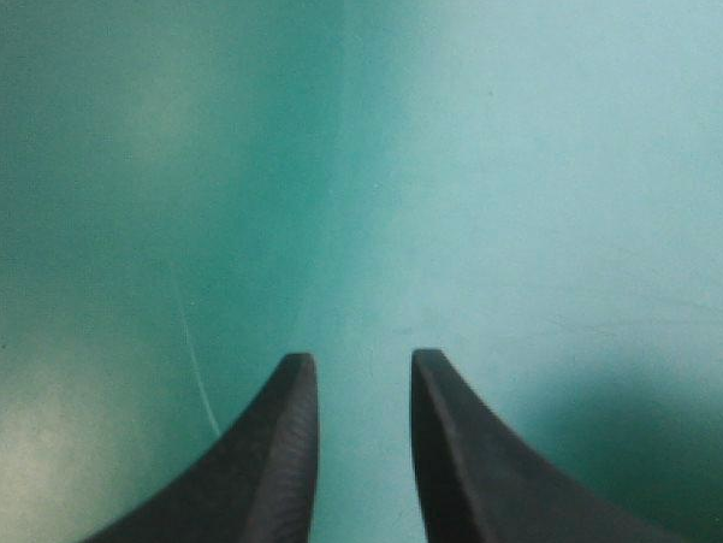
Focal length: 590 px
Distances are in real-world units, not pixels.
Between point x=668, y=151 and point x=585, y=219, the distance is 0.058 metres.
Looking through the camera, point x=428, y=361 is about 0.110 metres away.
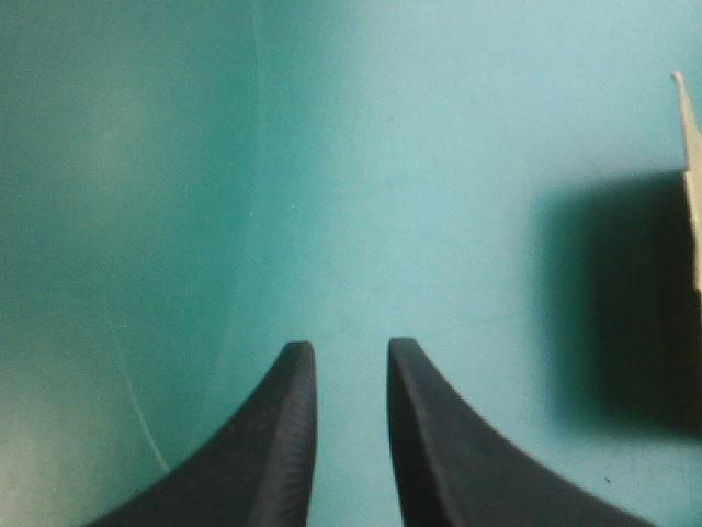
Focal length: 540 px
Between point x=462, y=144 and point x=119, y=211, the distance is 0.175 metres.
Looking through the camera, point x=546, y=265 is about 0.275 metres away.
